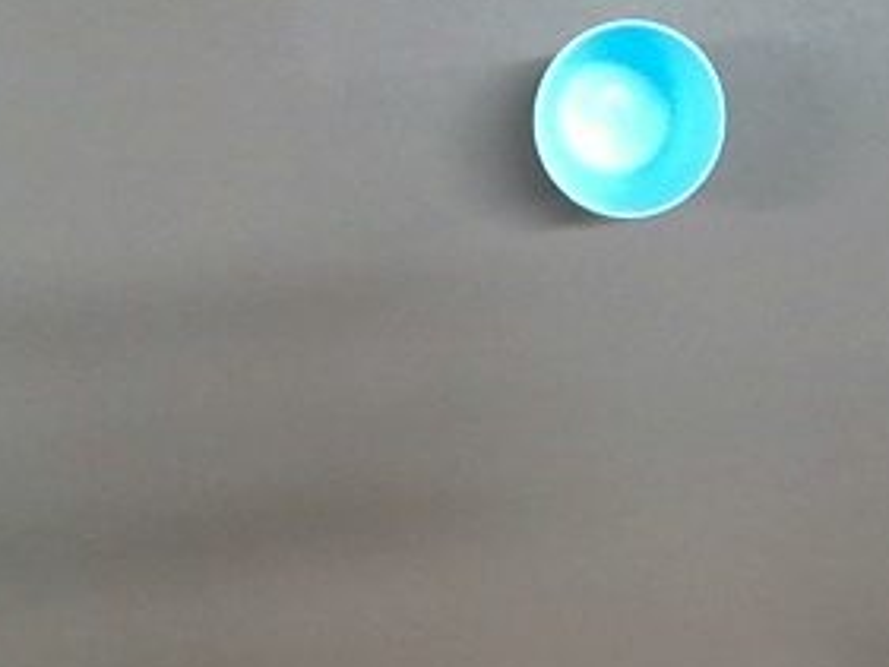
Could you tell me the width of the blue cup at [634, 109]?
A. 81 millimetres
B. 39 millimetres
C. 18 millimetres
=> A
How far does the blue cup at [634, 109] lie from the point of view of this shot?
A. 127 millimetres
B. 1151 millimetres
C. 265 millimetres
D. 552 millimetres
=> D
